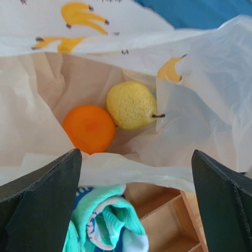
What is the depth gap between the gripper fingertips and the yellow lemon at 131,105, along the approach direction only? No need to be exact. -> Along the tool axis, the yellow lemon at 131,105 sits beyond the tool tip by 14 centimetres.
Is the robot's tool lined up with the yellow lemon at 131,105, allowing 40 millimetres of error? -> no
